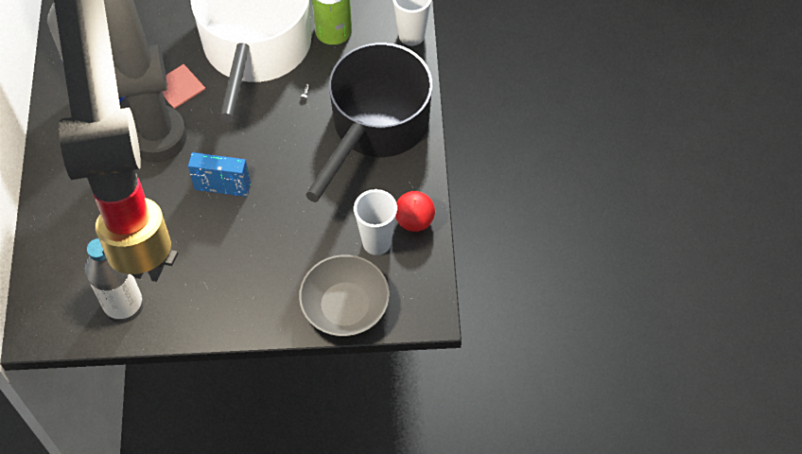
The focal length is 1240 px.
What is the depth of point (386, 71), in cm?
214.3
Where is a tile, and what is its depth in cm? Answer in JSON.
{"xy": [182, 86], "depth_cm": 215.1}
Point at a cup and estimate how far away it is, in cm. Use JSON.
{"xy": [375, 214], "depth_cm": 197.2}
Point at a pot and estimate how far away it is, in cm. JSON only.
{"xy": [376, 100], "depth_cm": 213.5}
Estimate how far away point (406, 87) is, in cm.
214.8
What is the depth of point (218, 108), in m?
2.133
